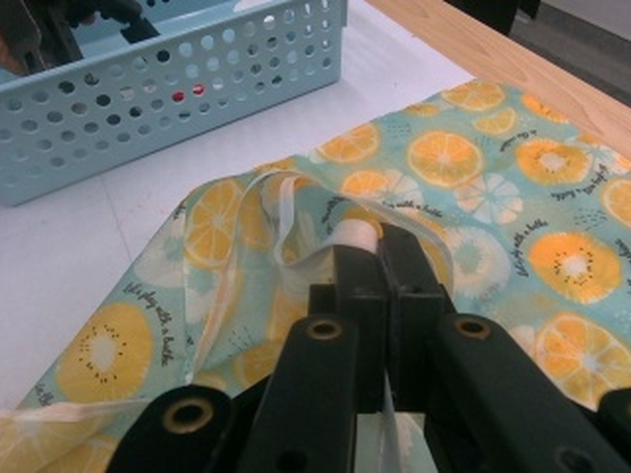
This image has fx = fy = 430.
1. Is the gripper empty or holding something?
Holding a white strap
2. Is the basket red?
No, the basket is light blue.
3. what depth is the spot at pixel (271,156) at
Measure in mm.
311 mm.
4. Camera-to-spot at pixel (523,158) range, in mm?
283 mm.
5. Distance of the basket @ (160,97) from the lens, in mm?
289 mm.
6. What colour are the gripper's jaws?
Black
